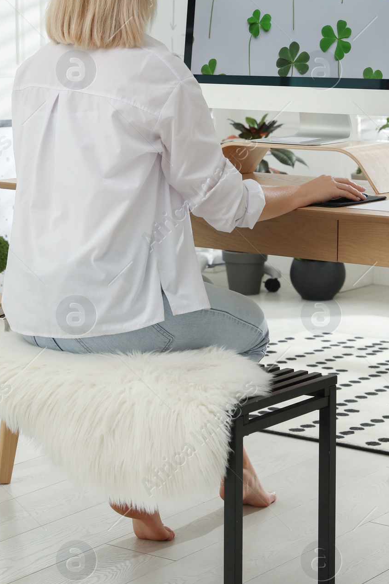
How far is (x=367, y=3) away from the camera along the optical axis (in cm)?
239

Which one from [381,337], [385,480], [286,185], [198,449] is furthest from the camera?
[381,337]

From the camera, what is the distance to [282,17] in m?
2.51

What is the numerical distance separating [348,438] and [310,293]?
184cm

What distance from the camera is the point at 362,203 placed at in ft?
7.17

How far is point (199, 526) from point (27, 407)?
0.72 meters

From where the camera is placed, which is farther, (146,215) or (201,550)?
(201,550)

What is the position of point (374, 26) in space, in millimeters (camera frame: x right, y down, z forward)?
(409, -600, 2383)

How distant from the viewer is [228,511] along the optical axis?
1.77 meters

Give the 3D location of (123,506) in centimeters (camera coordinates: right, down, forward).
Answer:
(-15, 44, 226)

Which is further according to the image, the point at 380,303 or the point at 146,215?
the point at 380,303

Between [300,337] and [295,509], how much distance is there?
163 centimetres

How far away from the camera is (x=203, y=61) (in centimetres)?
266

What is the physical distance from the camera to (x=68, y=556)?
224 centimetres

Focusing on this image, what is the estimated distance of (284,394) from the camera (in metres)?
1.82

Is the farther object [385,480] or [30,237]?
[385,480]

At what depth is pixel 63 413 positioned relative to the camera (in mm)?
1798

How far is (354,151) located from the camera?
7.70 ft

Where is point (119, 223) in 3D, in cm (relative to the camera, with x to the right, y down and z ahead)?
(-13, -12, 182)

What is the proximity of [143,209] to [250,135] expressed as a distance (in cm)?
271

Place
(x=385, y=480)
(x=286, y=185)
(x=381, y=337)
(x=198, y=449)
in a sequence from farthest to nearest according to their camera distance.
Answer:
(x=381, y=337) → (x=385, y=480) → (x=286, y=185) → (x=198, y=449)

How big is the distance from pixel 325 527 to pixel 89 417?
52 centimetres

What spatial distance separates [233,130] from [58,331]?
348 cm
